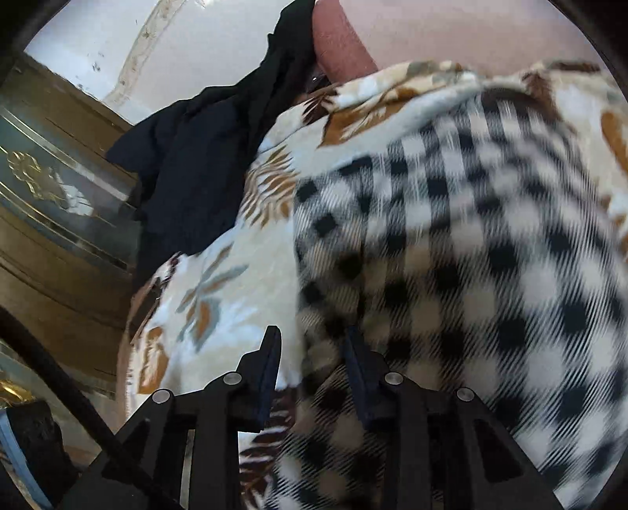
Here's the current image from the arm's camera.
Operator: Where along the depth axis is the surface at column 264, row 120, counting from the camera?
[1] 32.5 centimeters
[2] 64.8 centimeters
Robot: 1
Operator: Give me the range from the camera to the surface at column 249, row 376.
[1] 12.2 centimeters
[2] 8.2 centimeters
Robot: 2
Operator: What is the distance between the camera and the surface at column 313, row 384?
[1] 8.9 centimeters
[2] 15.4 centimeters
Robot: 2
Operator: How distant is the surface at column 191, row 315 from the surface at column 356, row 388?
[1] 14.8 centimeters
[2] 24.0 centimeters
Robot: 2
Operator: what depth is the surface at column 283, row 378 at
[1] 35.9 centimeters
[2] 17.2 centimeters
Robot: 2
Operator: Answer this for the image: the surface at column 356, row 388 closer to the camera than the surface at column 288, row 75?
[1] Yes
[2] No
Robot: 1
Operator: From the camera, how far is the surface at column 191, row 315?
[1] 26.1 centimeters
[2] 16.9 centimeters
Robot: 1
